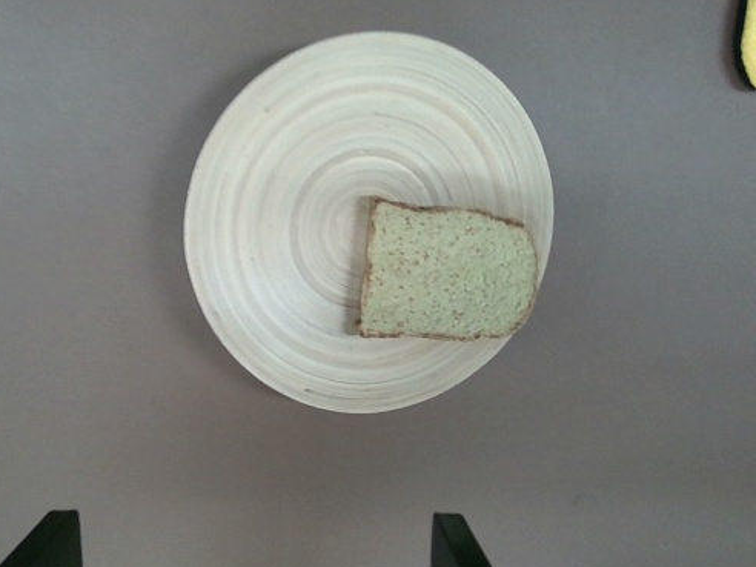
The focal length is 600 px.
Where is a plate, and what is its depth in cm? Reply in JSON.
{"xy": [392, 116], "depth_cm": 47.3}
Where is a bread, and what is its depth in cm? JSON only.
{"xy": [450, 274], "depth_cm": 49.9}
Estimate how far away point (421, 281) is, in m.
0.500
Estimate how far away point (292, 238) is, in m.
0.495
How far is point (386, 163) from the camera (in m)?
0.490
